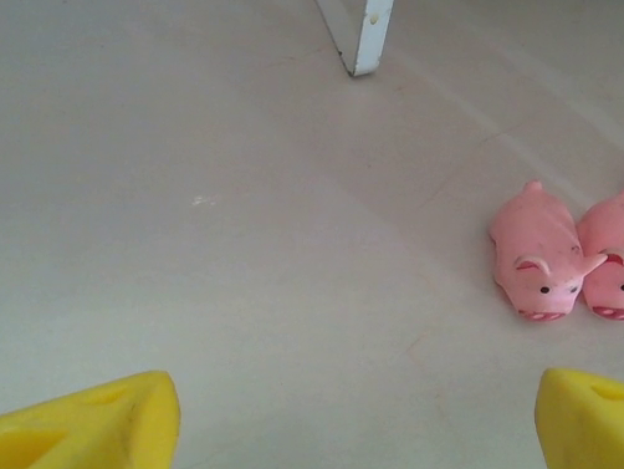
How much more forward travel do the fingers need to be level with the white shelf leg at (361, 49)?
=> 15cm.
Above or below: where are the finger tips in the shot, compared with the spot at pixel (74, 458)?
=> Above.
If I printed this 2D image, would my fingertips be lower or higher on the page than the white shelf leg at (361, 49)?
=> Lower.
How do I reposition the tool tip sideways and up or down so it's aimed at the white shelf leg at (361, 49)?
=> 0cm to the right / 5cm up.
